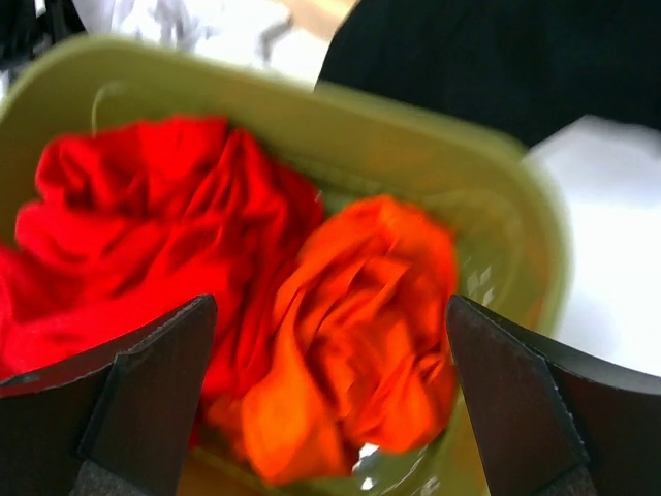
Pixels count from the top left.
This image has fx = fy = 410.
**Question:** Measured directly from the gripper's fingertips, is the black t-shirt at 496,62 at most 20 in away?
[A] Yes
[B] No
**Answer:** [A]

**Question:** Picture-wise, is the orange shirt at 362,310 up or down from the green bin at 413,124?
[A] down
[B] up
**Answer:** [A]

**Question:** Tell me: right or left, which way does the red shirt at 155,217 have to move to be centred across the width of the photo?
[A] left
[B] right
**Answer:** [B]

**Question:** In this photo, with respect to the black t-shirt at 496,62, does the orange shirt at 362,310 appear left or right?
[A] left
[B] right
**Answer:** [A]

**Question:** In the photo, is the green bin at 413,124 further right or further left than the red shirt at 155,217?
[A] right
[B] left
**Answer:** [A]

**Question:** On screen, must the green bin at 413,124 move down or up to reach the red shirt at 155,217?
[A] down
[B] up
**Answer:** [A]

**Question:** Does a forward translation of 3 in leave the gripper's fingertips short of the point level with the green bin at 413,124?
[A] Yes
[B] No
**Answer:** [A]

